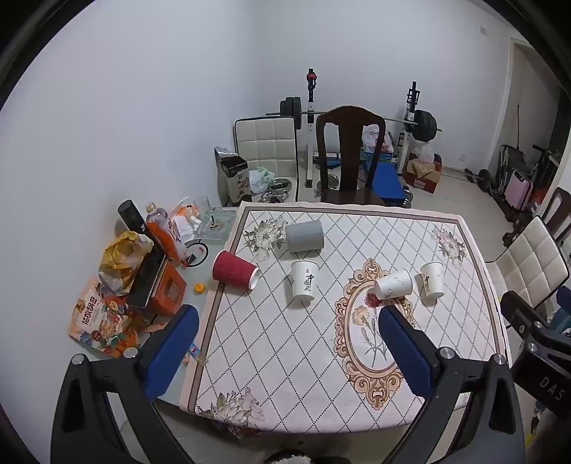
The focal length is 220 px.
1. If you measured from the camera, would point (302,275) or point (160,372) be closer? Use a full sentence.
Depth-wise, of point (302,275) and point (160,372), the nearer is point (160,372).
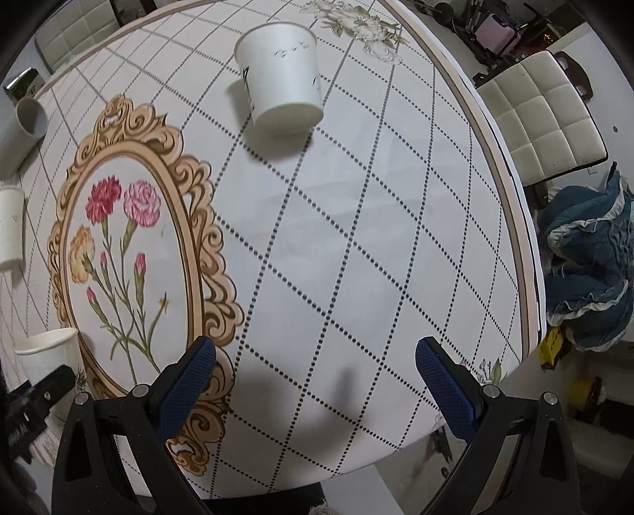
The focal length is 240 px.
2. If you measured from the camera, would point (108,322) or point (337,445) be closer? Use a full sentence.
Depth-wise, of point (108,322) and point (337,445), the nearer is point (108,322).
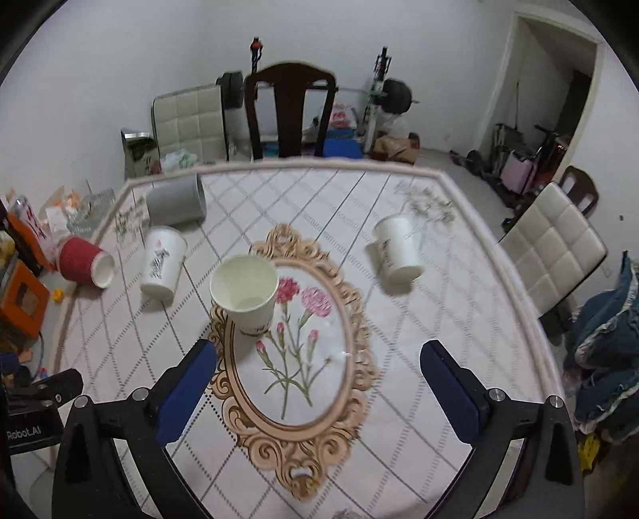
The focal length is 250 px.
3. If you measured from the camera, would point (408,309) or point (207,76) be closer? Use a full sentence.
Depth-wise, of point (408,309) and point (207,76), the nearer is point (408,309).
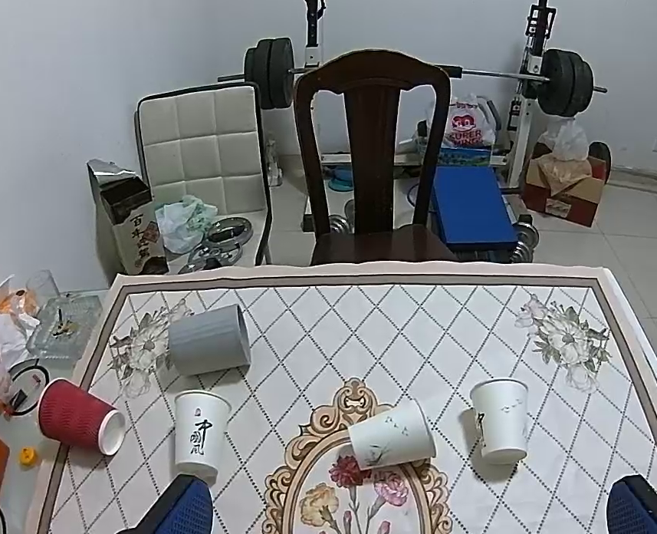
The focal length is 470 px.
4. If you measured from the camera, would point (652,288) or point (501,341) be closer? Use a full sentence.
Depth-wise, of point (652,288) and point (501,341), the nearer is point (501,341).
